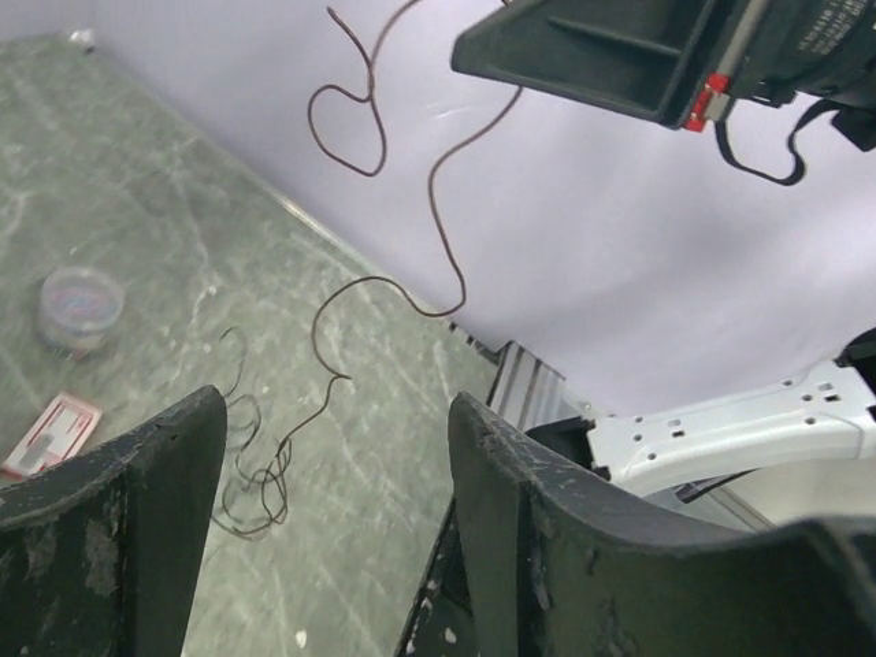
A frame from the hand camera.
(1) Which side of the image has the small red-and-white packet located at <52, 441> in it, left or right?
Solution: Left
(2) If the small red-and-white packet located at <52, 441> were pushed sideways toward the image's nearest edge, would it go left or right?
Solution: Left
